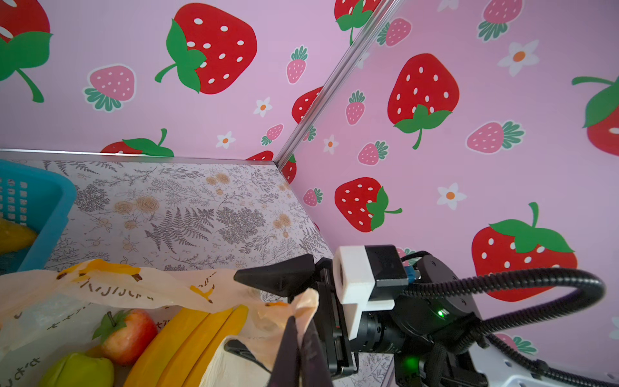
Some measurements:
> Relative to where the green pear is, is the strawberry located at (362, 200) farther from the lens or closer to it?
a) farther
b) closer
a) farther
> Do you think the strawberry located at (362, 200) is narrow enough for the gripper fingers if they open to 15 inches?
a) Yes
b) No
a) Yes
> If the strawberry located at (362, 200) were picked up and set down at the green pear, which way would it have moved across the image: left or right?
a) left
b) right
a) left
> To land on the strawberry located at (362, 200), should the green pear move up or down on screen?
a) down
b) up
b) up
